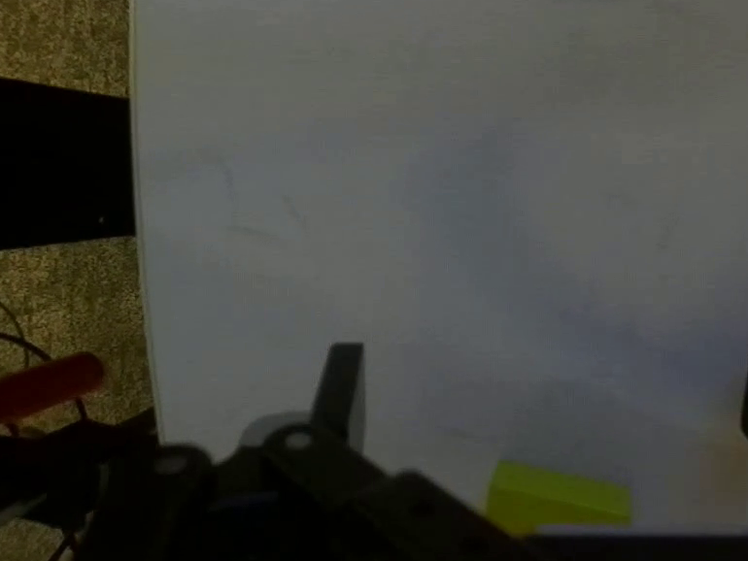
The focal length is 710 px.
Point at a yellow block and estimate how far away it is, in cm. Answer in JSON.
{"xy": [538, 496], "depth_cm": 16.5}
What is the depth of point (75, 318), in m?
1.08
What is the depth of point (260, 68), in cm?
18.1
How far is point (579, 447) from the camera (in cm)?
17.5
